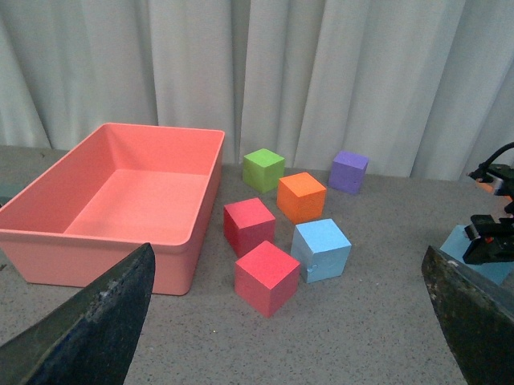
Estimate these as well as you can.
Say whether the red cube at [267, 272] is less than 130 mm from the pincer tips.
no

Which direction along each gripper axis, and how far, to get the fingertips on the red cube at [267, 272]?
3 mm to the right, 204 mm down and 210 mm forward

